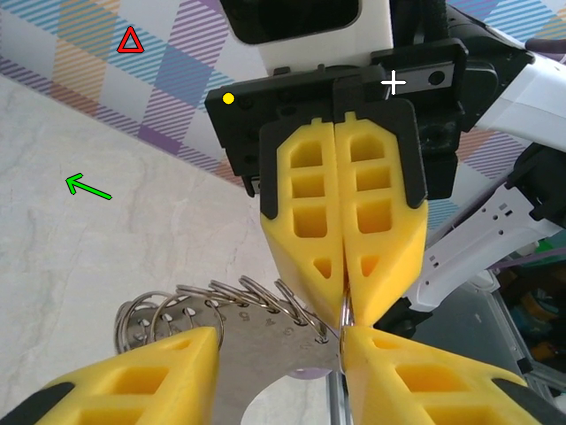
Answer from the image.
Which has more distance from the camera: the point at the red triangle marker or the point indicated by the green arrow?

the point at the red triangle marker

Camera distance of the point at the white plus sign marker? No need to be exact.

~0.14m

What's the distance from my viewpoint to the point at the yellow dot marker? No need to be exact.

~0.14m

